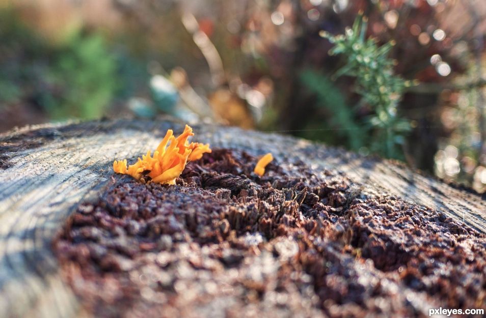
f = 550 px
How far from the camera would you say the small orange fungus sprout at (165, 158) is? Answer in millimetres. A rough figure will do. 303 millimetres
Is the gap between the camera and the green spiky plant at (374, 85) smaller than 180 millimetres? no
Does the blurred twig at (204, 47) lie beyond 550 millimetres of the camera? yes
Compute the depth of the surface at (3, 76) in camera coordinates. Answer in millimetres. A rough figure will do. 898 millimetres
